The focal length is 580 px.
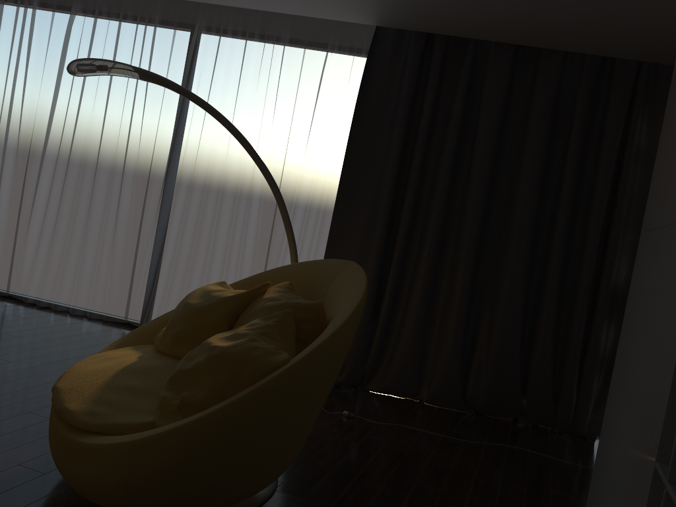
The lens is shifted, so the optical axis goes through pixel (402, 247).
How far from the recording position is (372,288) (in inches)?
157

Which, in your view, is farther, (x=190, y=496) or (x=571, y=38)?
(x=571, y=38)

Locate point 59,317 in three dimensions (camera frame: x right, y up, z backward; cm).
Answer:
(-273, -55, -463)

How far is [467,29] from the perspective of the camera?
364 cm

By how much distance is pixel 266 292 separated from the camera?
2.63 m

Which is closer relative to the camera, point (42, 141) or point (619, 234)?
point (619, 234)

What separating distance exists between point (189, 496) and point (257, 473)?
23 cm

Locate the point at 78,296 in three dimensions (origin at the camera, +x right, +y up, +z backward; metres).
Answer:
(-2.64, -0.39, -4.74)

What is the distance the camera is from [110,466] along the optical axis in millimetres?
1757

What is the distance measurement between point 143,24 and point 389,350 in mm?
3265

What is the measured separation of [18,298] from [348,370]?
9.76 ft

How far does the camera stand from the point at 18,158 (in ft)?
15.8

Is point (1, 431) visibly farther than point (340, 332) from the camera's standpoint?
Yes

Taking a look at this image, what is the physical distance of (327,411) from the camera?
3570mm

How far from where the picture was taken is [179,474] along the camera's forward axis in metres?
1.76

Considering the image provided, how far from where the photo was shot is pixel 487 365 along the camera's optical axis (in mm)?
3998

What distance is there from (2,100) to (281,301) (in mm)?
3988

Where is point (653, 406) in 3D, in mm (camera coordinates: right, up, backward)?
(804, -507, -1855)

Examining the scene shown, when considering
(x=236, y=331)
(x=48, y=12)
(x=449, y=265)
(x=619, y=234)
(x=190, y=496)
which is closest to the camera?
(x=190, y=496)

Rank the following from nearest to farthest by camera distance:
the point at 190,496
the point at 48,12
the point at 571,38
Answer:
the point at 190,496 < the point at 571,38 < the point at 48,12

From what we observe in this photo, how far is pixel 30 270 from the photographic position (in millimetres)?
4850

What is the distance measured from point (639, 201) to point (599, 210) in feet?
0.94

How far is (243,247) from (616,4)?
306 cm
